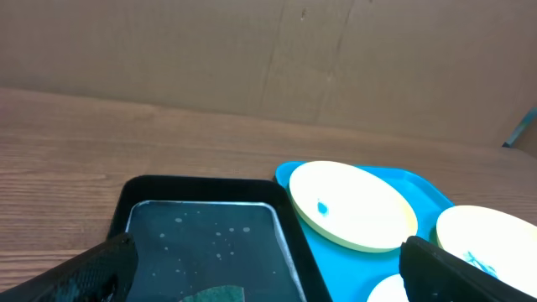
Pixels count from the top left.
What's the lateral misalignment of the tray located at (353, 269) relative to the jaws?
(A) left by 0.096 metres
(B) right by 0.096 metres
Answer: (B)
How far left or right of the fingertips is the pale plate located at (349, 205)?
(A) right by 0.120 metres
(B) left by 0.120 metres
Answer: (A)
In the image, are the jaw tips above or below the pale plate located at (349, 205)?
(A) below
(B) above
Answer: (A)
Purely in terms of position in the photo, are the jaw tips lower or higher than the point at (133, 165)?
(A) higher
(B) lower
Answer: (B)
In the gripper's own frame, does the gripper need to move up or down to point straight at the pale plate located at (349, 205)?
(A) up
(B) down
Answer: (B)
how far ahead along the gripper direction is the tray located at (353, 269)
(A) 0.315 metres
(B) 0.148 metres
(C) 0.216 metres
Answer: (B)
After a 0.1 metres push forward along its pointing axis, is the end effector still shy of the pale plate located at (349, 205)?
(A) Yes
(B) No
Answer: (A)
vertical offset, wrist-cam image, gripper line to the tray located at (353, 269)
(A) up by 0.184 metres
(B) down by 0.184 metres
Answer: (B)
